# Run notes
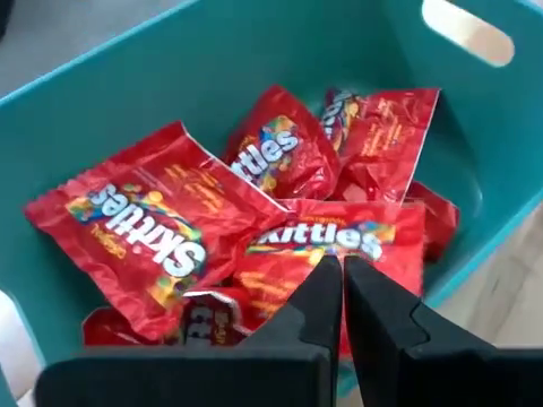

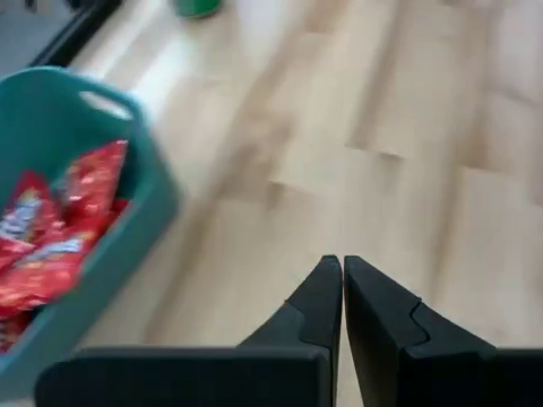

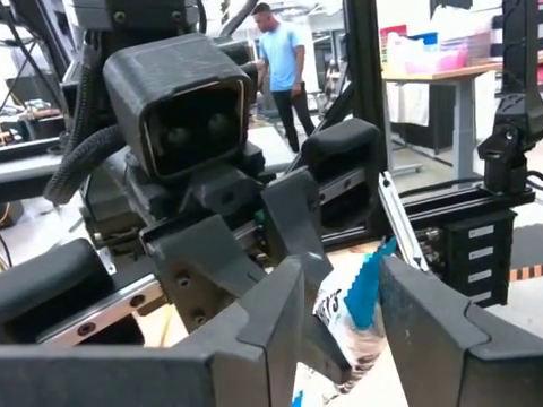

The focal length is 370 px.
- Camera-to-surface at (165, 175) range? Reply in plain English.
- The surface at (165, 175) is at a depth of 16.4 centimeters.
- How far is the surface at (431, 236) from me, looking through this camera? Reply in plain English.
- The depth at the surface at (431, 236) is 55.3 centimeters.
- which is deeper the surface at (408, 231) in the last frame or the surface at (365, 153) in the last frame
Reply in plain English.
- Of the surface at (408, 231) in the last frame and the surface at (365, 153) in the last frame, the one farther from the camera is the surface at (408, 231) in the last frame.
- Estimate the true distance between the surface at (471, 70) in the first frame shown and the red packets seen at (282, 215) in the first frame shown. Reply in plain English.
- The Euclidean distance from the surface at (471, 70) in the first frame shown to the red packets seen at (282, 215) in the first frame shown measures 10.5 centimeters.
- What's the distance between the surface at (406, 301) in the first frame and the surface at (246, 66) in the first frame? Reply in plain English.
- The distance of the surface at (406, 301) in the first frame from the surface at (246, 66) in the first frame is about 14.3 centimeters.
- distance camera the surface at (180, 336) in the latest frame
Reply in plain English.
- The camera sees the surface at (180, 336) in the latest frame at a depth of 42.5 centimeters.
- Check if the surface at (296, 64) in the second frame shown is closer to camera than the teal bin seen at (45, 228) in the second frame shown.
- no
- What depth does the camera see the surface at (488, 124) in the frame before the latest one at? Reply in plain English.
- Relative to the camera, the surface at (488, 124) in the frame before the latest one sits at a depth of 26.1 centimeters.
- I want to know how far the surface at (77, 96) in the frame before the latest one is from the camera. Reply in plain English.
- The camera sees the surface at (77, 96) in the frame before the latest one at a depth of 28.2 centimeters.
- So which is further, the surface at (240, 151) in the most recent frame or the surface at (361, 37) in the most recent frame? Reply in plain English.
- Of the pair the surface at (240, 151) in the most recent frame and the surface at (361, 37) in the most recent frame, the one farther out is the surface at (361, 37) in the most recent frame.
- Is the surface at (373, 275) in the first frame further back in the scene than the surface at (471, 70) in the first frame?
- no
